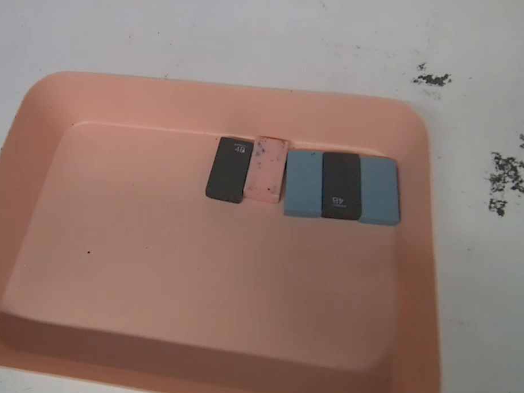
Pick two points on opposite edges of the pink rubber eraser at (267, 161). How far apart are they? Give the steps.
Actual size ≈ 4.6 cm
Endpoints: (260, 200), (272, 138)
Size in the image = √((272 - 260)² + (200 - 138)²) = 63 px
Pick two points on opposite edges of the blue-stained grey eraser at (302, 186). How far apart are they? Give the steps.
Actual size ≈ 4.7 cm
Endpoints: (302, 217), (303, 151)
Size in the image = √((303 - 302)² + (217 - 151)²) = 66 px
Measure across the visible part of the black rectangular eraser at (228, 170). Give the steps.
Actual size ≈ 4.6 cm
Endpoints: (222, 200), (235, 138)
Size in the image = √((235 - 222)² + (200 - 138)²) = 63 px
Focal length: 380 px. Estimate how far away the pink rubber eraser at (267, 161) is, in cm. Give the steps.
Distance = focal length × actual size / size in the image = 380 × 4.6 / 63 = 27.7 cm
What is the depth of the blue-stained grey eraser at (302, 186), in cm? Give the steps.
Distance = focal length × actual size / size in the image = 380 × 4.7 / 66 = 27.1 cm
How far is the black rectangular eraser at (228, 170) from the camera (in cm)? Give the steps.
Distance = focal length × actual size / size in the image = 380 × 4.6 / 63 = 27.7 cm
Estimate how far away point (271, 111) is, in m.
0.269
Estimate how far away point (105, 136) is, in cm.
29.7
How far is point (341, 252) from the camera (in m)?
0.253
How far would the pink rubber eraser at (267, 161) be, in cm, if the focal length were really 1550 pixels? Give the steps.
Distance = focal length × actual size / size in the image = 1550 × 4.6 / 63 = 113.2 cm
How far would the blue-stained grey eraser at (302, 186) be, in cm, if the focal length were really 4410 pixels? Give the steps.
Distance = focal length × actual size / size in the image = 4410 × 4.7 / 66 = 314.0 cm
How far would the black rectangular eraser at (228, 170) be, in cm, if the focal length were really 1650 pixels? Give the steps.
Distance = focal length × actual size / size in the image = 1650 × 4.6 / 63 = 120.5 cm
